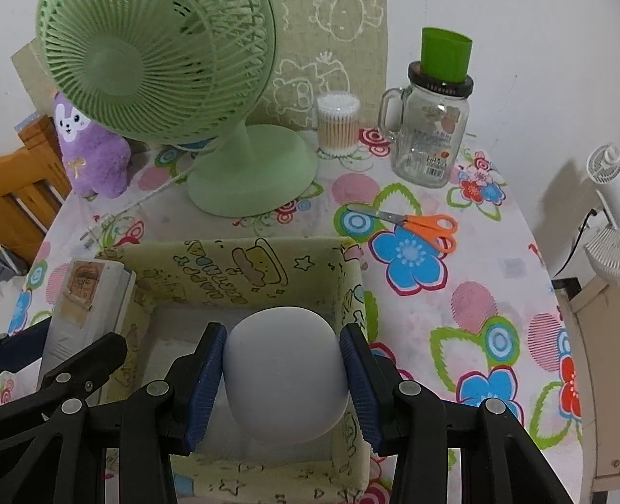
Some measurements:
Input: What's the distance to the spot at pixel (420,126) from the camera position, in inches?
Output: About 11.2in.
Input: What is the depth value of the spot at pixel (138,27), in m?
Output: 0.119m or so.
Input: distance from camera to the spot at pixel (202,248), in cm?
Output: Maybe 19.1cm.
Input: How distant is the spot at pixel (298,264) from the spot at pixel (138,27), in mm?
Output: Approximately 190mm.
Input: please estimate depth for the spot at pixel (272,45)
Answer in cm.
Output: Looks like 16.1cm.
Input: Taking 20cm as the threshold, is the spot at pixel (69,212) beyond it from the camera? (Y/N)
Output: Y
